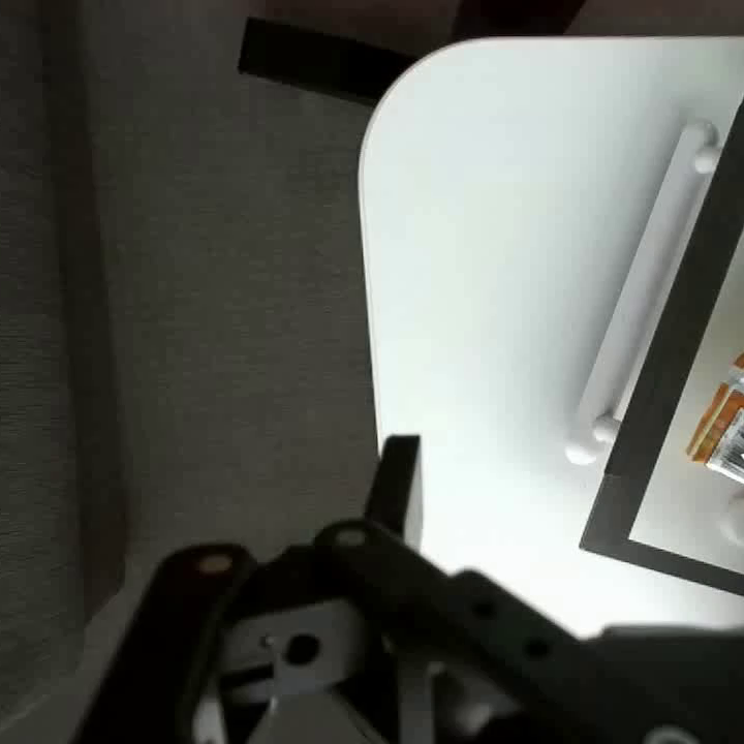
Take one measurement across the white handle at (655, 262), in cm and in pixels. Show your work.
True span ≈ 19.9 cm
Edges: (581, 464), (707, 122)
Span in pixels = √((707 − 581)² + (464 − 122)²) = 364 px
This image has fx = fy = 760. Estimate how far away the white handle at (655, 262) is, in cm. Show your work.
Depth = focal length × true span / span in pixels = 760 × 19.9 / 364 = 41.5 cm
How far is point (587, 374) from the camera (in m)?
0.436
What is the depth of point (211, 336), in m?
1.116
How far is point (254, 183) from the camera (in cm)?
110.8
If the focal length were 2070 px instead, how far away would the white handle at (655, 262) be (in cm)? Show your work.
Depth = focal length × true span / span in pixels = 2070 × 19.9 / 364 = 113.2 cm
